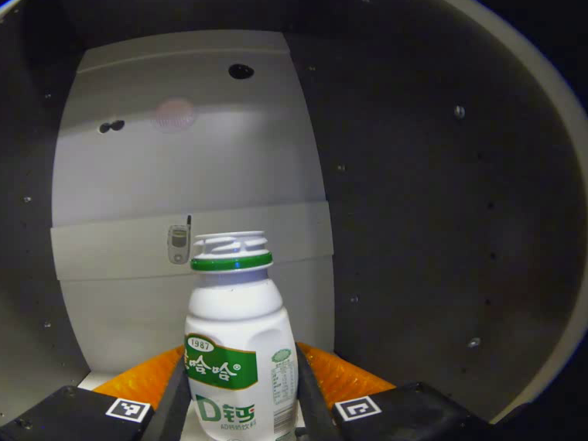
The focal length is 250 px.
<question>Estimate the distance from the camera to the white bottle at (240,349).</question>
<answer>Approximately 3.4 in.</answer>
<question>Distance of the surface at (347,104) from camera < 6 in? True or false?</question>
<answer>False</answer>
<question>How far is the surface at (290,124) from me, looking through this camera?</question>
<answer>Looks like 12.5 in.</answer>
<question>Please determine how far apart the surface at (223,95) and the white bottle at (240,349) are.</question>
<answer>Best guess: 13.1 in.</answer>
<question>Which is nearer to the camera, would you say: the surface at (223,95) or the surface at (258,413)?</question>
<answer>The surface at (258,413) is closest.</answer>
